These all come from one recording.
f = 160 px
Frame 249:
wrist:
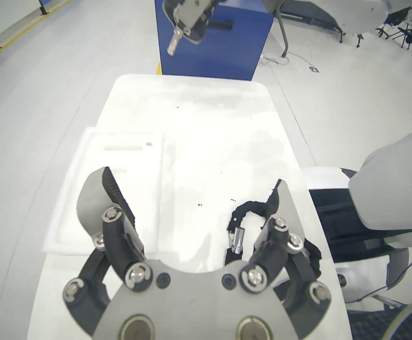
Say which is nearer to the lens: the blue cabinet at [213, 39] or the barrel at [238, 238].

The barrel

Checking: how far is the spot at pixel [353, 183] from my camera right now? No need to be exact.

380 mm

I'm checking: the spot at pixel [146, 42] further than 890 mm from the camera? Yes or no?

Yes

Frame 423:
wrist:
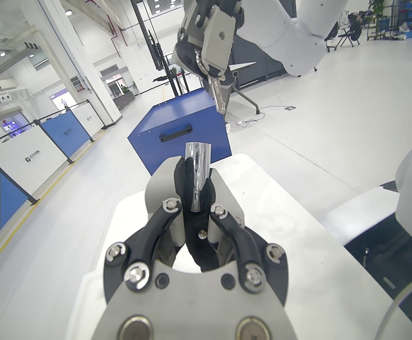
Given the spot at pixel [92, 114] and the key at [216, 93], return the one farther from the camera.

The spot at pixel [92, 114]

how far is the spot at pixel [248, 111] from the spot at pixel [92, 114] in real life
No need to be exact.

5266 mm

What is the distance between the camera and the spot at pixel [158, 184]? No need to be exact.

103 mm

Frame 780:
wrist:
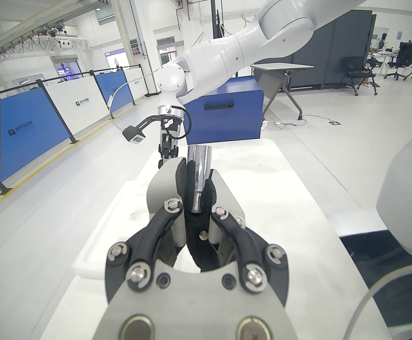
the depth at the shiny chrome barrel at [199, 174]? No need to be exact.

121 mm

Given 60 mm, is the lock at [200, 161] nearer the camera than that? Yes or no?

No

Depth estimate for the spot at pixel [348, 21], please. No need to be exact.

2727 mm

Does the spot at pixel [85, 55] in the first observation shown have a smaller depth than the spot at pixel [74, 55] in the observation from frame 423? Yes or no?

Yes

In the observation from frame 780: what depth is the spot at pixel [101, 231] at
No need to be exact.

386 mm

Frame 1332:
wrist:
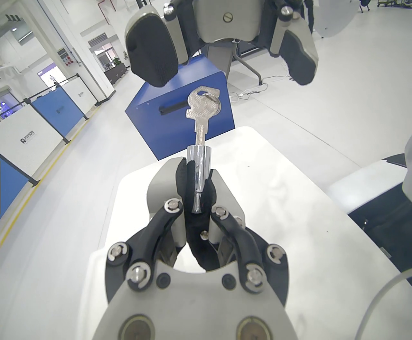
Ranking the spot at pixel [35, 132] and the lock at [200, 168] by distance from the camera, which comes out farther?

The spot at pixel [35, 132]

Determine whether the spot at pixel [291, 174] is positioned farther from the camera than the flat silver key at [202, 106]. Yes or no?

Yes

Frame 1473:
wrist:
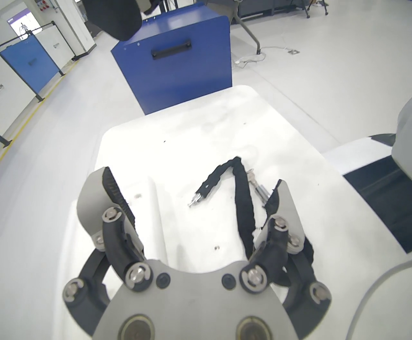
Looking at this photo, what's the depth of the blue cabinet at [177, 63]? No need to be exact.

541 mm

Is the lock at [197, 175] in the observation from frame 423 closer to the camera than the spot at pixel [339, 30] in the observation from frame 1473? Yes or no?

Yes

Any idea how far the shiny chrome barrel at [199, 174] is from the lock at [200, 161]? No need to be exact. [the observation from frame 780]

11 mm

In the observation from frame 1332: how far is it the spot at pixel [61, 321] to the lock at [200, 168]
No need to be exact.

1560 mm

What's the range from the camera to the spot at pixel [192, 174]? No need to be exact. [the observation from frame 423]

113 mm

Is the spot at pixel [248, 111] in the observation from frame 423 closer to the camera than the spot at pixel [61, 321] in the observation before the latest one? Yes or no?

No

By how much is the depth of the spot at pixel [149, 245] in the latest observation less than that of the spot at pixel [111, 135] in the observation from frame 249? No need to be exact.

130 mm

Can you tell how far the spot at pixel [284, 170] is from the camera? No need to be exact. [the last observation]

336 mm

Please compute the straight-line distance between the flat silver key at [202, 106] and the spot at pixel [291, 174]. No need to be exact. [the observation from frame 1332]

367 mm

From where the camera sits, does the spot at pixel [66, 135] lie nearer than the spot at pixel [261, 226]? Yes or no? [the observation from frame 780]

No

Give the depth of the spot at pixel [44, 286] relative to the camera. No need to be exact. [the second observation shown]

1149 mm

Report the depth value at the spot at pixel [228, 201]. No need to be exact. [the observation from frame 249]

363 mm

